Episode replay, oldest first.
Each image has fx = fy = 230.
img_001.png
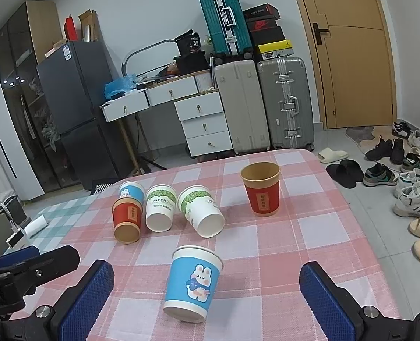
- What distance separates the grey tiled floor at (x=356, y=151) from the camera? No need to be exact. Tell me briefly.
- Approximately 5 feet.
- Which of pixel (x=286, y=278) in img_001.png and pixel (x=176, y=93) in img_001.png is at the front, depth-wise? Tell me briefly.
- Pixel (x=286, y=278) in img_001.png, I think.
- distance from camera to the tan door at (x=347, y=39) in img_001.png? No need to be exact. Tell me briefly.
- Roughly 5 feet from the viewpoint.
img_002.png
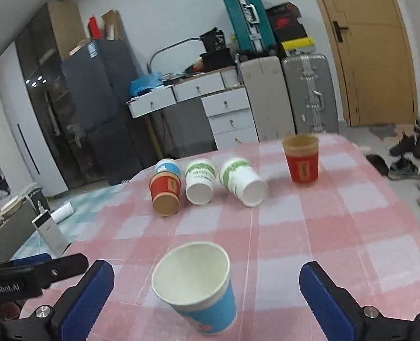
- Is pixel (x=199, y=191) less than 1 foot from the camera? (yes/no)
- No.
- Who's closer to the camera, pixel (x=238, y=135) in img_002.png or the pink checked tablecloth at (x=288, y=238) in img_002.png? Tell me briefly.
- The closer one is the pink checked tablecloth at (x=288, y=238) in img_002.png.
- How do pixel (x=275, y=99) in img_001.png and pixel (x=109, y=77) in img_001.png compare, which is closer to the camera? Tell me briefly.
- It looks like pixel (x=275, y=99) in img_001.png is nearer.
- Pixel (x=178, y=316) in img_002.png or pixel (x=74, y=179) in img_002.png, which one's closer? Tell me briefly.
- Pixel (x=178, y=316) in img_002.png is nearer the lens.
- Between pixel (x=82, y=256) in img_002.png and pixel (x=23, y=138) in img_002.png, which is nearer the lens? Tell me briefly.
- That would be pixel (x=82, y=256) in img_002.png.
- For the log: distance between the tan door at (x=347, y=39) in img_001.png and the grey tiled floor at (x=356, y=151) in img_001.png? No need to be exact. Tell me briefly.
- Roughly 4 feet.
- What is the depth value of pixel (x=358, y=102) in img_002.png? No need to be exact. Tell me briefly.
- About 6 feet.
